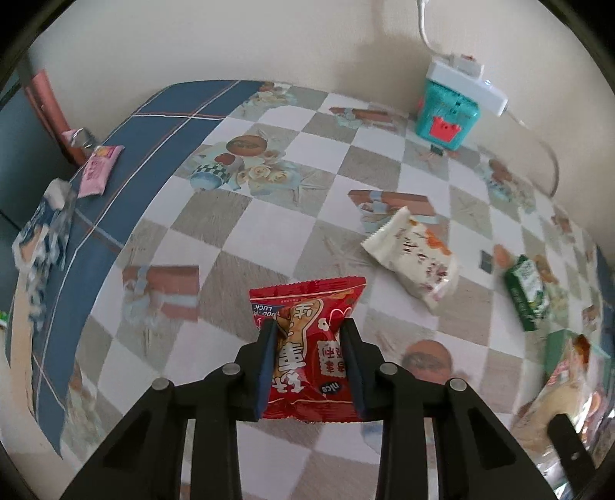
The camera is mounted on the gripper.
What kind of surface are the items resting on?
They are on a table covered with a grey and white checked cloth that has a blue border.
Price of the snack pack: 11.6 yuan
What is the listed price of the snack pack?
The snack pack is listed at 11.6 yuan.
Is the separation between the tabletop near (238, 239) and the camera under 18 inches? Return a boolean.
true
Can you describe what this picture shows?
A black two-fingered gripper is at a red packet on a checked tablecloth, with a white packet, a small green packet and other items around it, and a white power adapter and cable near the wall.
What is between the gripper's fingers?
A shiny red snack packet is between the gripper's fingers.
